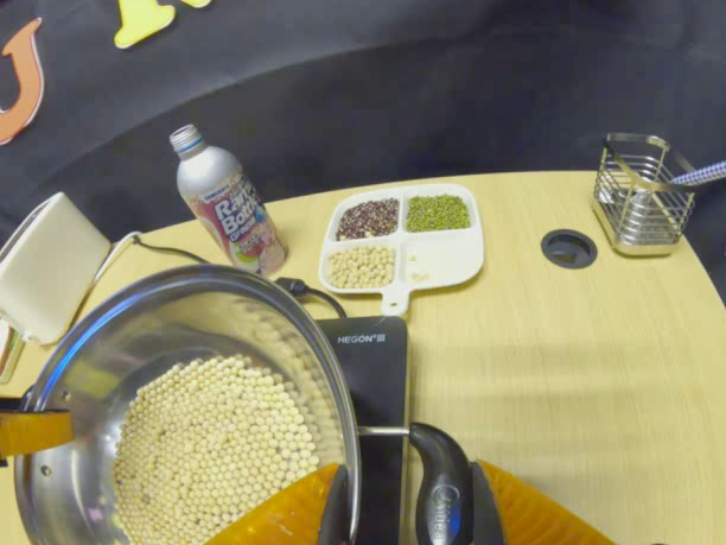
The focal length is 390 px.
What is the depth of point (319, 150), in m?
0.508
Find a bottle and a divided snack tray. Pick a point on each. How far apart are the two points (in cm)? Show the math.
Bottle: at (216, 189), depth ≈ 30.0 cm
Divided snack tray: at (438, 257), depth ≈ 35.1 cm
Difference across the image ≈ 21.3 cm
Depth difference = 35.1 − 30.0 = 5.1 cm
Total distance = √(difference across the image² + depth difference²) = √(21.3² + 5.1²) = 21.9 cm
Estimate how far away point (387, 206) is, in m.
0.415
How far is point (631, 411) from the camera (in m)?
0.241
